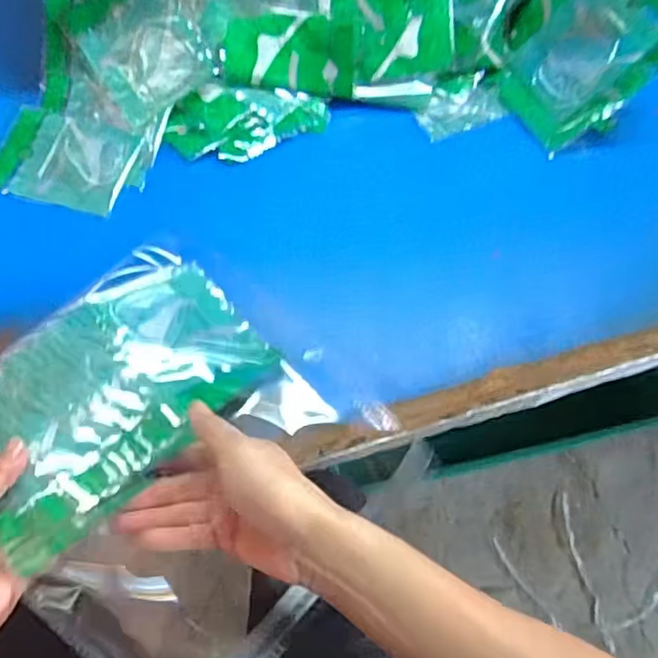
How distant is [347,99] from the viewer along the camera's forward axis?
662 millimetres

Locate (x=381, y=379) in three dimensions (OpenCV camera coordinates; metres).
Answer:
(0.042, 0.043, 0.504)

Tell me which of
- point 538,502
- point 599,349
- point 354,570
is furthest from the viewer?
point 538,502

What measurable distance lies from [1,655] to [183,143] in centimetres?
52.4

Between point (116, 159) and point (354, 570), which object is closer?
point (354, 570)

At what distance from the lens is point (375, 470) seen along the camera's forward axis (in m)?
1.232

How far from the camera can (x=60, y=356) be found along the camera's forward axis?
0.442 meters

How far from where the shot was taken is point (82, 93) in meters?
0.614

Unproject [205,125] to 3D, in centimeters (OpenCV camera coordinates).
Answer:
(-12.6, -20.2, 61.7)

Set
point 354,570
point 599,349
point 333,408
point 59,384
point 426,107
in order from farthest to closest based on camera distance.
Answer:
point 426,107 → point 599,349 → point 333,408 → point 59,384 → point 354,570

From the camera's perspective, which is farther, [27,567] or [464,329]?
[464,329]

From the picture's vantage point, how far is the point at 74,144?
598 mm

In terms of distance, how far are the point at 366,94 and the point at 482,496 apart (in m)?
0.849

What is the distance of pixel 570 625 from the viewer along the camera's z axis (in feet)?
3.672

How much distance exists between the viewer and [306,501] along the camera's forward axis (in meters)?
0.351

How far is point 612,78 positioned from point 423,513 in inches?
33.20

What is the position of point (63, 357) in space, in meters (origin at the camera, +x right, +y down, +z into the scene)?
(-0.203, 0.022, 0.442)

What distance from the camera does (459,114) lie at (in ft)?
2.220

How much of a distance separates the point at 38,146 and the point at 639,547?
49.89 inches

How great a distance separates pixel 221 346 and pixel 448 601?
0.261 m

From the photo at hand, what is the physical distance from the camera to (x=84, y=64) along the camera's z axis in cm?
61.4

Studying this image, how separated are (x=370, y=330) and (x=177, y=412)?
0.622ft

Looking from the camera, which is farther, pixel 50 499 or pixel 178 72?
pixel 178 72
